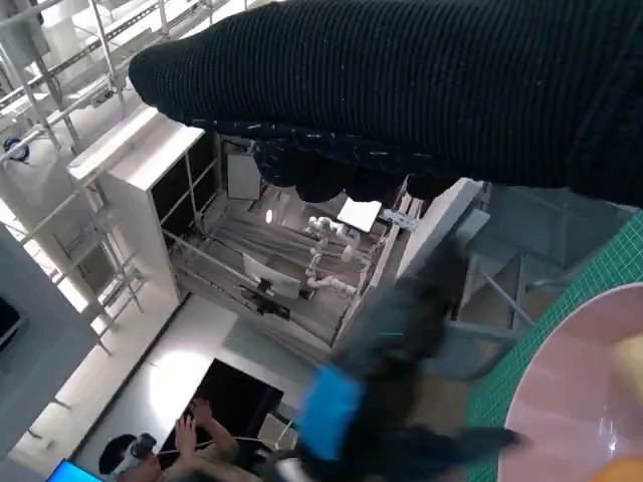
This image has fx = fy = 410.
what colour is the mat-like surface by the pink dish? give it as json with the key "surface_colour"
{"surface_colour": "green"}

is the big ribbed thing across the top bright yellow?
no, it's black.

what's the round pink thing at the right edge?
it's a pink plate or shallow bowl.

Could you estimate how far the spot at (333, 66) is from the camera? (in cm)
approximately 6.7 centimeters

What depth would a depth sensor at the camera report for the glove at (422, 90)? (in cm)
approximately 6.5 centimeters

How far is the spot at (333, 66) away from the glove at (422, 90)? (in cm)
approximately 1.5 centimeters

